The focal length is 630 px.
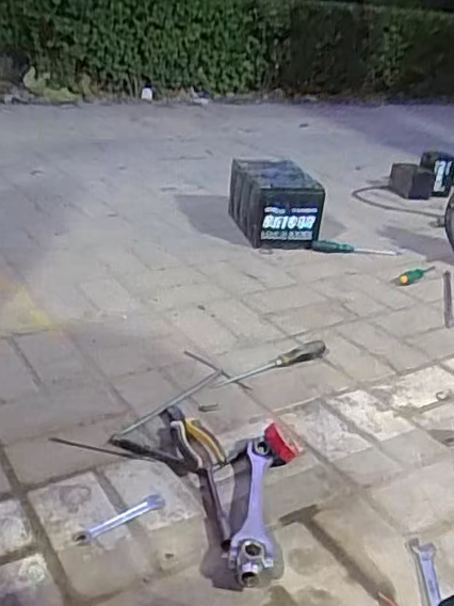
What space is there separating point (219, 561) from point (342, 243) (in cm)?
111.0

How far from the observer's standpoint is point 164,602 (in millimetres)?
634

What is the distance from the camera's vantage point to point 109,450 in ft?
2.787

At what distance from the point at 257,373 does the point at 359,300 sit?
0.403 m

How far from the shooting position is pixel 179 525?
2.416ft

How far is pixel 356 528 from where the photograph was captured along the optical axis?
762 mm

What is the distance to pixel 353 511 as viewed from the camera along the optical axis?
78.7 centimetres

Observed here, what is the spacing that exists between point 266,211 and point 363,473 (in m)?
0.850

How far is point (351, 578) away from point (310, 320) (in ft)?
2.057

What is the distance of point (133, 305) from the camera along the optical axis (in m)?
1.252

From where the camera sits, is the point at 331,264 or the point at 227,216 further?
the point at 227,216

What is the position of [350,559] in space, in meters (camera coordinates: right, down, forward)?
(0.143, 0.297, 0.718)

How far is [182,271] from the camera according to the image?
4.714ft

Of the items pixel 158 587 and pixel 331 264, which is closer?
pixel 158 587

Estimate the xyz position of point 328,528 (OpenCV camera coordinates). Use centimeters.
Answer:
(12.5, 27.6, 76.1)

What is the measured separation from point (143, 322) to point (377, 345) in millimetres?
447

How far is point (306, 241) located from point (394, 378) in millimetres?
607

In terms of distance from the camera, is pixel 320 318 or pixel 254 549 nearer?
pixel 254 549

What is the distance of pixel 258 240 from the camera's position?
160.5 centimetres

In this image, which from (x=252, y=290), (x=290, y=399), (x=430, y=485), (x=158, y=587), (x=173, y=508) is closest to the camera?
(x=158, y=587)

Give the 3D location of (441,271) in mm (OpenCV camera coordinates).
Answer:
(521, -75, 1538)

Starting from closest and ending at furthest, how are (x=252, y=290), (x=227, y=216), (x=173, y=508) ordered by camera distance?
(x=173, y=508)
(x=252, y=290)
(x=227, y=216)

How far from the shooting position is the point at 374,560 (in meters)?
0.718
